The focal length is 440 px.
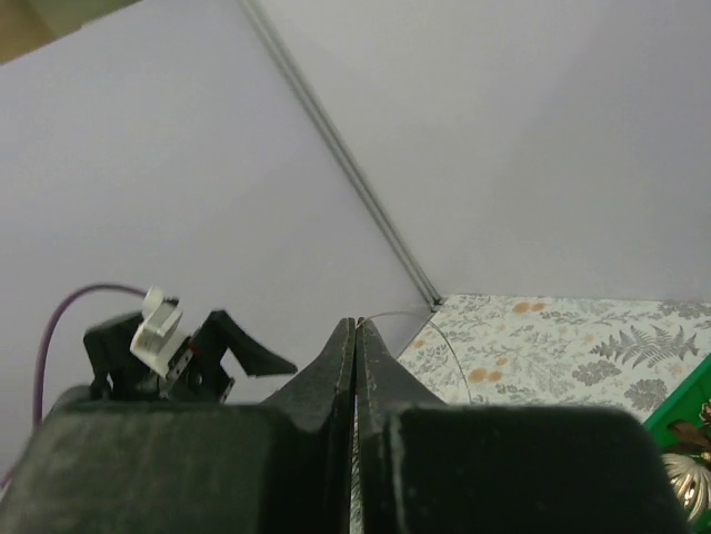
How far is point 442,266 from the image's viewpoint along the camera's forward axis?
113.0 centimetres

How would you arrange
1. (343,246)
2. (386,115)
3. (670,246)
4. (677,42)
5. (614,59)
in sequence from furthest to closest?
1. (343,246)
2. (386,115)
3. (670,246)
4. (614,59)
5. (677,42)

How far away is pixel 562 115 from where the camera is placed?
667 mm

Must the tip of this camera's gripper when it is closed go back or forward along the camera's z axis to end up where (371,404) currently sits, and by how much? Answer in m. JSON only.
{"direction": "back", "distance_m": 0.071}

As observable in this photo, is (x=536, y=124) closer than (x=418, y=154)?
Yes

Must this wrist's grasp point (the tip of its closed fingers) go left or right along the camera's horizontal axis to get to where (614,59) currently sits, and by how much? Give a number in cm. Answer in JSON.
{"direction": "right", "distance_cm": 34.1}

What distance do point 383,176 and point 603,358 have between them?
603 mm

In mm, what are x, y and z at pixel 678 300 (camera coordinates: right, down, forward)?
(555, 51, 750)

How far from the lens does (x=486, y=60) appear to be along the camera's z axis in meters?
0.689

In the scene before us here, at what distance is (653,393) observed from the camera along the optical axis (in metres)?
0.639

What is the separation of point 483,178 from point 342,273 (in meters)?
0.412

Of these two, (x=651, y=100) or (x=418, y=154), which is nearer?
(x=651, y=100)

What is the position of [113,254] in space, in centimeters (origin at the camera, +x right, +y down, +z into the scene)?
(-45.8, -3.3, 80.4)

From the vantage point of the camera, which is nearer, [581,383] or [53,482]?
[53,482]

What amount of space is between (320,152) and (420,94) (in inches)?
12.49

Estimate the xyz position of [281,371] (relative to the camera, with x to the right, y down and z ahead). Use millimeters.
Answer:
(-98, 124, 545)

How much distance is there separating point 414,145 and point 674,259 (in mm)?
512

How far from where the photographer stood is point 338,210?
3.534 ft

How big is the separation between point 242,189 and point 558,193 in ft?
2.069

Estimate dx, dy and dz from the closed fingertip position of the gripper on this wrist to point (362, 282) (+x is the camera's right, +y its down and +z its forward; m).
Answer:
(0.009, 0.007, 0.968)

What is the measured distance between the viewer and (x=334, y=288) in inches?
42.13

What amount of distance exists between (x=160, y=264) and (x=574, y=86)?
0.781 meters

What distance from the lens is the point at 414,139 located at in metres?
0.900

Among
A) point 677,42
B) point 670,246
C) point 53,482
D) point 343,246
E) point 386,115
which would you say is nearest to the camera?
point 53,482

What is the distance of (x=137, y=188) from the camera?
826 mm

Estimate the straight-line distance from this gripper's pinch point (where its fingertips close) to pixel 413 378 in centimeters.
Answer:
5.9

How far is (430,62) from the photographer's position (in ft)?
2.483
